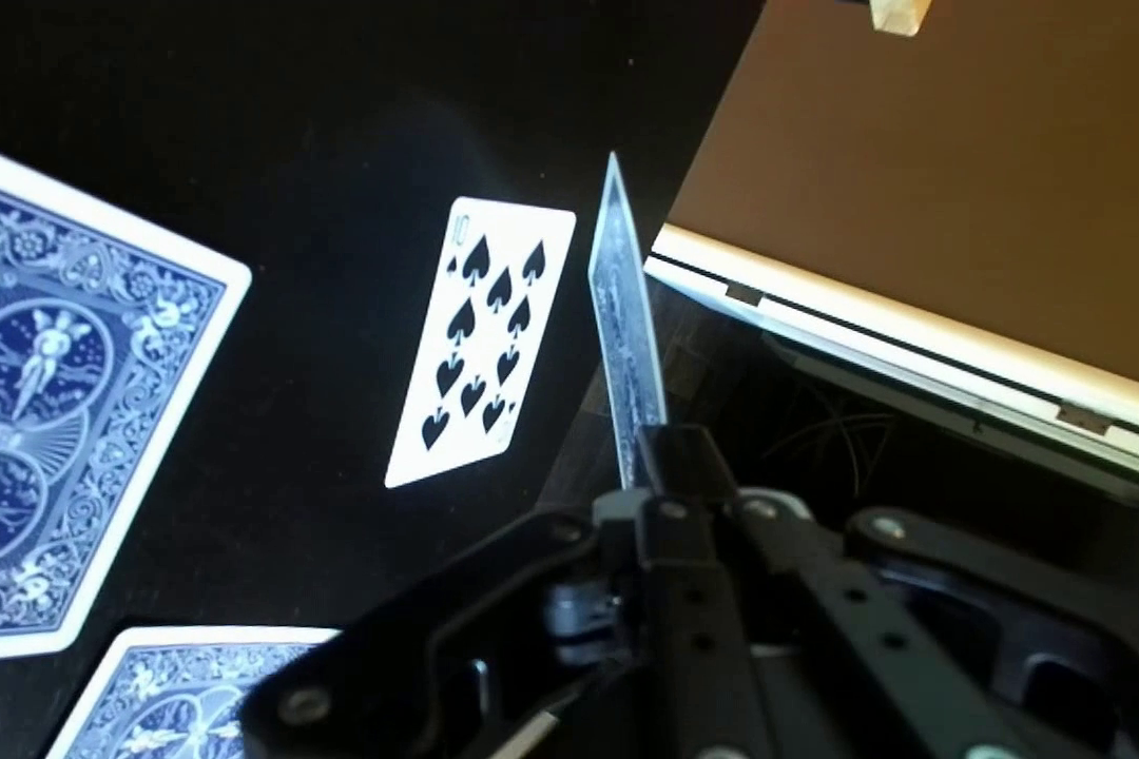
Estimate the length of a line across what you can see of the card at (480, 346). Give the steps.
Physical span ≈ 9.0 cm
Edge pixels: (451, 469), (515, 204)
Span in pixels = √((515 - 451)² + (469 - 204)²) = 273 px
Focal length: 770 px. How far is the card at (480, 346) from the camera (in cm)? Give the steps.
Depth = focal length × physical span / span in pixels = 770 × 9.0 / 273 = 25.4 cm
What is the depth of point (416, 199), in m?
0.199
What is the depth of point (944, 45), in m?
1.645
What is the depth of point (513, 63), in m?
0.209
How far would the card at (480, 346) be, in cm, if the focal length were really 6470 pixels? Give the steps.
Depth = focal length × physical span / span in pixels = 6470 × 9.0 / 273 = 213.3 cm
